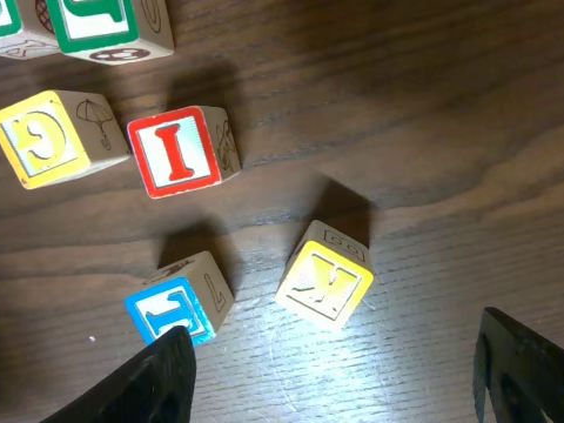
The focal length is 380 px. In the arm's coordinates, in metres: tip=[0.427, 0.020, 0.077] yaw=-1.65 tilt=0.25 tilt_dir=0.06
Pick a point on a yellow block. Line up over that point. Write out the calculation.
Yellow block: at (326, 282)
Where the gripper would land: (329, 272)
Offset right in the image ≈ -0.002 m
Offset up in the image ≈ -0.004 m
Image right, in the arm's axes = (cos(yaw), sin(yaw)) = (cos(-1.65), sin(-1.65)) = (-0.079, -0.997)
Image up, in the arm's axes = (-sin(yaw), cos(yaw)) = (0.997, -0.079)
Move = offset right × image right + offset up × image up = -0.002 × (-0.079, -0.997) + (-0.004) × (0.997, -0.079) = (-0.004, 0.002) m
Target = tip + move = (0.427, 0.020) + (-0.004, 0.002) = (0.423, 0.022) m
Length of the move = √((-0.004)² + 0.002²) = 0.004 m
Already lined up (within 0.02 m)? 0.004 < 0.02, so yes
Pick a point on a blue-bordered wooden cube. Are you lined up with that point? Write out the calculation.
Blue-bordered wooden cube: at (185, 299)
Where the gripper would land: (329, 272)
Offset right in the image ≈ -0.059 m
Offset up in the image ≈ -0.013 m
Image right, in the arm's axes = (cos(yaw), sin(yaw)) = (cos(-1.65), sin(-1.65)) = (-0.079, -0.997)
Image up, in the arm's axes = (-sin(yaw), cos(yaw)) = (0.997, -0.079)
Move = offset right × image right + offset up × image up = -0.059 × (-0.079, -0.997) + (-0.013) × (0.997, -0.079) = (-0.008, 0.060) m
Target = tip + move = (0.427, 0.020) + (-0.008, 0.060) = (0.419, 0.080) m
Length of the move = √((-0.008)² + 0.060²) = 0.061 m
Lined up (within 0.02 m)? 0.061 ≥ 0.02, so no
